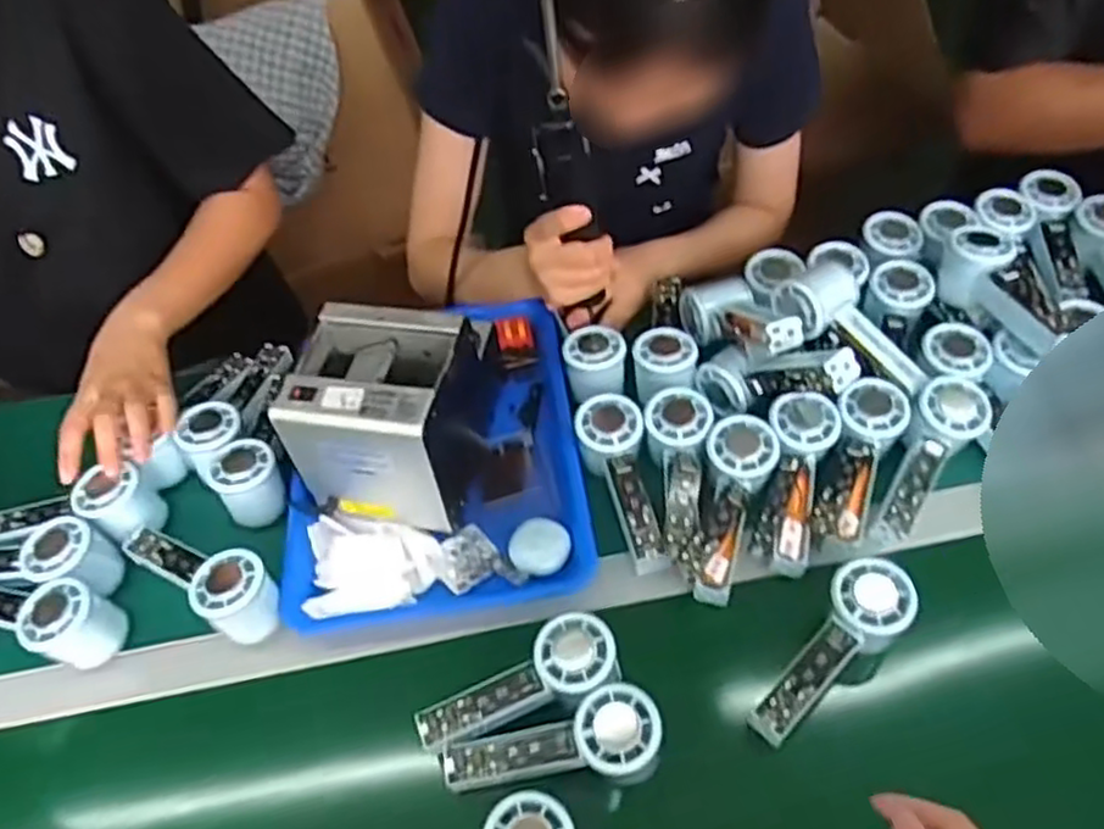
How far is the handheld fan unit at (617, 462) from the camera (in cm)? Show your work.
Edge pixels: (605, 393), (638, 575)
Actual span ≈ 15.6 cm
Span in pixels = √((638 - 605)² + (575 - 393)²) = 185 px
Focal length ≈ 810 px
Depth = focal length · actual span / span in pixels = 810 · 15.6 / 185 = 68.3 cm
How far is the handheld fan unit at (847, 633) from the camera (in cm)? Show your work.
Edge pixels: (747, 725), (909, 576)
Actual span ≈ 16.0 cm
Span in pixels = √((909 - 747)² + (725 - 576)²) = 220 px
Depth = focal length · actual span / span in pixels = 810 · 16.0 / 220 = 58.9 cm
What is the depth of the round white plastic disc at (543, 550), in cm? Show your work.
Edge pixels: (507, 548), (572, 548)
Actual span ≈ 5.4 cm
Span in pixels = 572 - 507 = 65 px
Depth = focal length · actual span / span in pixels = 810 · 5.4 / 65 = 67.3 cm
